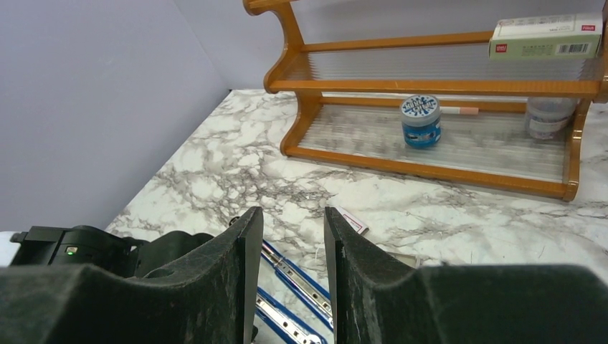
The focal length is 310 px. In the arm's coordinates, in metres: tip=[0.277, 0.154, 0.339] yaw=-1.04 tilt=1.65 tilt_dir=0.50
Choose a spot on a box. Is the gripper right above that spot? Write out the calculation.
Box: pixel (553, 36)
Spot straight below the gripper: below the image
Error right in the image ≈ 0.282 m
Error up in the image ≈ 0.291 m
Image right, in the arm's axes = (cos(yaw), sin(yaw)) = (cos(-1.04), sin(-1.04)) = (0.506, -0.862)
Image up, in the arm's axes = (-sin(yaw), cos(yaw)) = (0.862, 0.506)
Move = error right × image right + error up × image up = 0.282 × (0.506, -0.862) + 0.291 × (0.862, 0.506) = (0.394, -0.096) m
Goal = tip + move = (0.277, 0.154) + (0.394, -0.096) = (0.671, 0.058) m
Length of the move = √(0.394² + (-0.096)²) = 0.406 m
Lined up (within 0.02 m)? 0.406 ≥ 0.02, so no
